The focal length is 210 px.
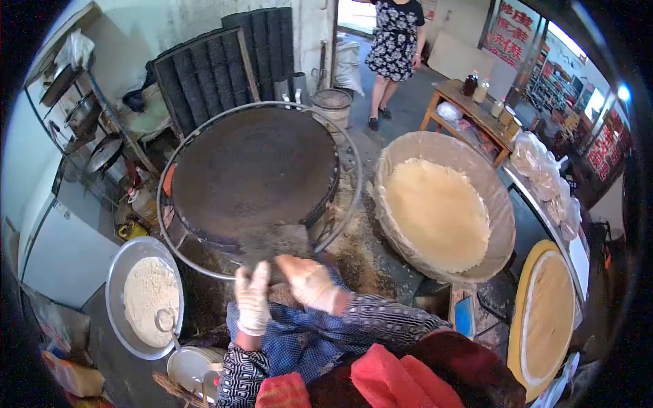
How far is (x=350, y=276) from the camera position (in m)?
1.02

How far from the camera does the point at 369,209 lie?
3.976ft

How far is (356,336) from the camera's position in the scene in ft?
1.35

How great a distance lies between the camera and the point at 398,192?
1.03 meters

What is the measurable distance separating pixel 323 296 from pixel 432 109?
1128 mm

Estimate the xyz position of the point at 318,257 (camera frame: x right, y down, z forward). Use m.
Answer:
(-0.007, 0.290, 1.068)

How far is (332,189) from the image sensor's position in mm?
654

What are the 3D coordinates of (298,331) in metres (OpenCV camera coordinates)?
(-0.061, 0.359, 0.501)

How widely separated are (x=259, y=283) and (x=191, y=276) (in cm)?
88.2

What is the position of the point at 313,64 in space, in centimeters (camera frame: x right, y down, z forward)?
(-4.9, -99.2, 126.7)

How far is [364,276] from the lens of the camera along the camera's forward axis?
1.01 meters

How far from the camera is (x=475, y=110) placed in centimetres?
81.2

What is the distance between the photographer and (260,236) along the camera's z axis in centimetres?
51.3

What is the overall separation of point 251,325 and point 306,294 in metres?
0.13

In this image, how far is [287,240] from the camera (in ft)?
1.76
